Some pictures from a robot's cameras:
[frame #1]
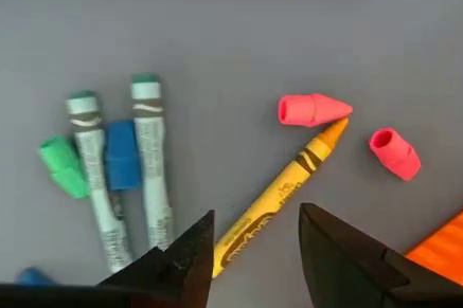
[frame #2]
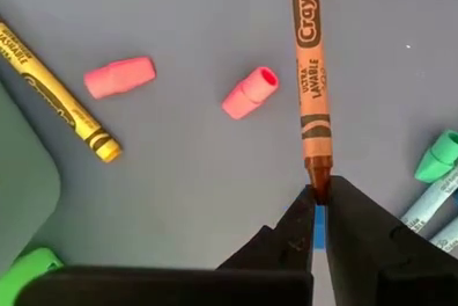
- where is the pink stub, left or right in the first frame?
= right
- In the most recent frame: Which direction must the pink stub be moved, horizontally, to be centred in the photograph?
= right
